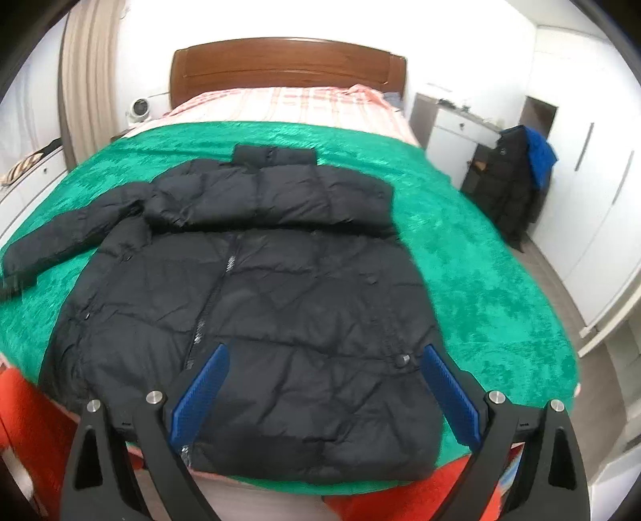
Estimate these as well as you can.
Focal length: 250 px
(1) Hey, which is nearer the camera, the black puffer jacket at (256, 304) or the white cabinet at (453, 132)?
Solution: the black puffer jacket
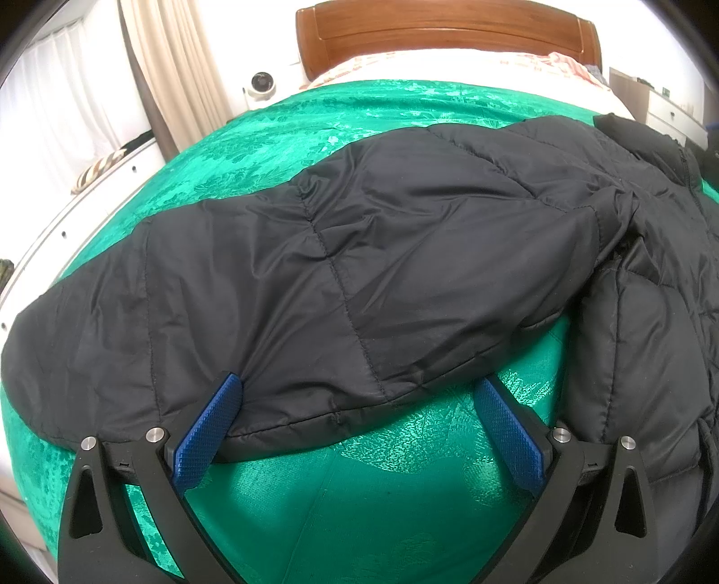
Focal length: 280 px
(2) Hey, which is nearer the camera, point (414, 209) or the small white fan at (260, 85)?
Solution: point (414, 209)
